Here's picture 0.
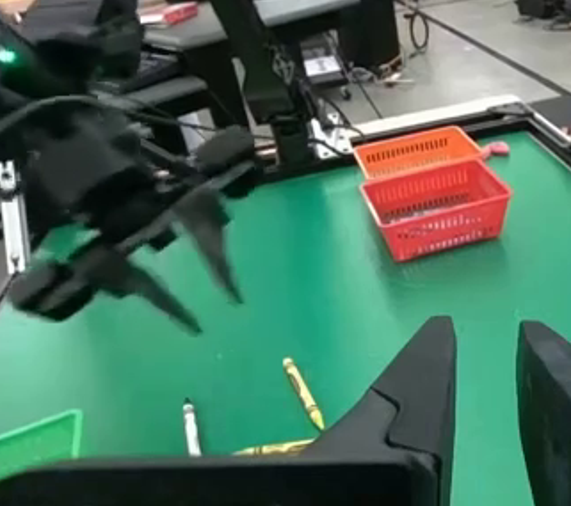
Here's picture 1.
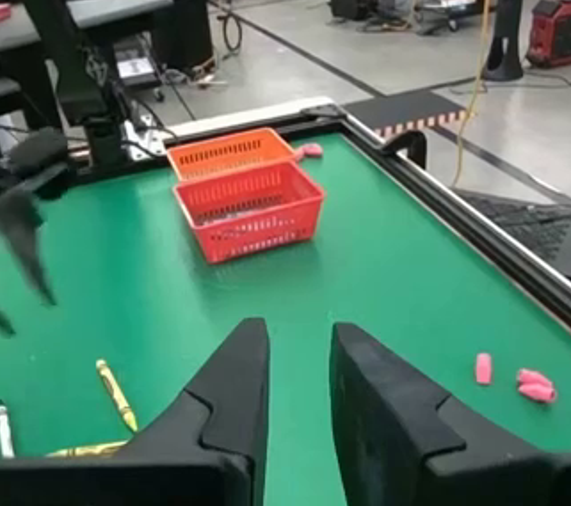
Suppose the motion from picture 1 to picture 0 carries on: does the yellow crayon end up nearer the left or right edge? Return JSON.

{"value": "right"}

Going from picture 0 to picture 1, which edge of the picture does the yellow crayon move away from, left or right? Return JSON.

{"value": "right"}

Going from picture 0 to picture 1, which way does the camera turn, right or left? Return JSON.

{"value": "right"}

